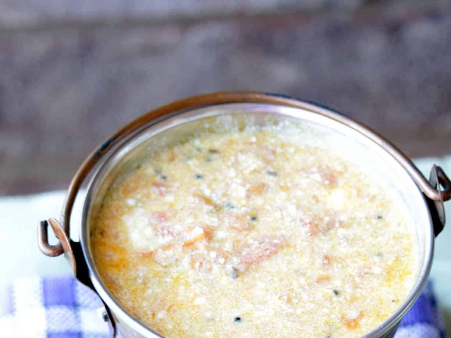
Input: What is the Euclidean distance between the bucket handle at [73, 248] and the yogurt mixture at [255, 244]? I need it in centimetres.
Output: Approximately 5.5 cm
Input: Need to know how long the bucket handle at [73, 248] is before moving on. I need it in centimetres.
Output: Approximately 11.5 cm
